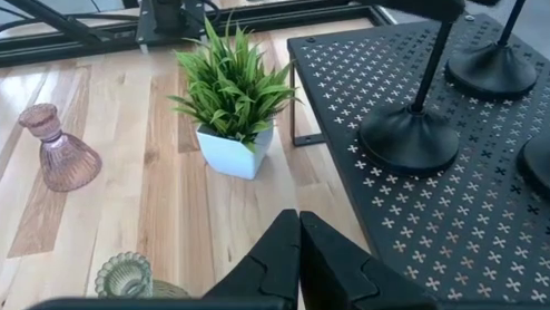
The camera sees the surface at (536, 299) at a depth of 179 mm.
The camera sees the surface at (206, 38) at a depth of 621 mm.
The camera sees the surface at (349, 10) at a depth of 657 mm.
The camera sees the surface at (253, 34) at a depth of 639 mm.
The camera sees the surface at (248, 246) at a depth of 350 mm.
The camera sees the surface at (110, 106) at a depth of 510 mm.
